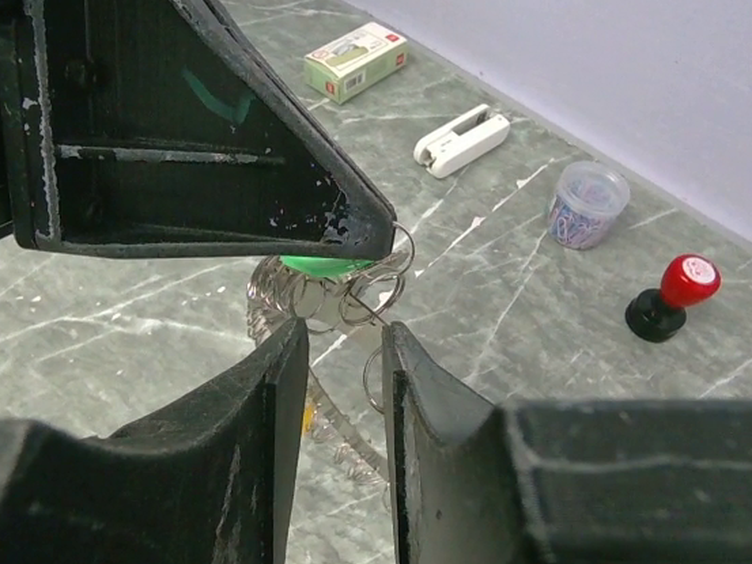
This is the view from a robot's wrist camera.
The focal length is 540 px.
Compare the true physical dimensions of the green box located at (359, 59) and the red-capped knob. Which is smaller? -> red-capped knob
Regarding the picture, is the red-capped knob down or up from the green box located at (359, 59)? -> down
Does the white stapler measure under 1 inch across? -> nope
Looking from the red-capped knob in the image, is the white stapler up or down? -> up
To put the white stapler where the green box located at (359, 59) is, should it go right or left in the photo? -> left
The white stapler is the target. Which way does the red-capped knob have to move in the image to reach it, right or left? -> left
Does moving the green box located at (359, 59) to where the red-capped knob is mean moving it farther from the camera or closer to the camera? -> closer
